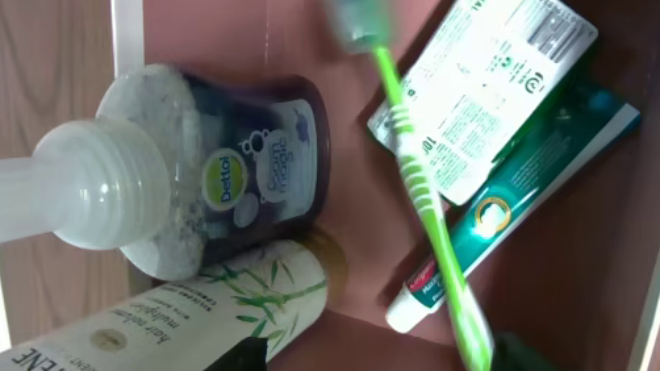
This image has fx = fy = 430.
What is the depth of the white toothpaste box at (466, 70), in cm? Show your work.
Physical size ≈ 4.9 cm
Opposite edges: (430, 42), (526, 117)
Size in pixels = √((526 - 430)² + (117 - 42)²) = 122 px
Depth = focal length × physical size / size in pixels = 430 × 4.9 / 122 = 17.3 cm
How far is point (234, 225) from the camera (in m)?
0.170
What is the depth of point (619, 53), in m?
0.169
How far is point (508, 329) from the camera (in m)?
0.212
